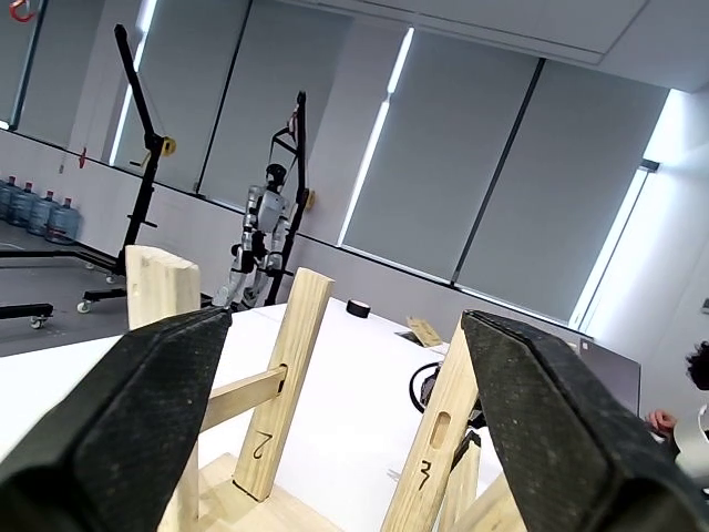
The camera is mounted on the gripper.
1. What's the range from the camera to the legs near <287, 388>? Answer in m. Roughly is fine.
0.29 metres
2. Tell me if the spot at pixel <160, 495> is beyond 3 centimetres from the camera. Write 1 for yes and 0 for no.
1
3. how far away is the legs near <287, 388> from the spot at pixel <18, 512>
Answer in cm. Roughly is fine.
25 centimetres
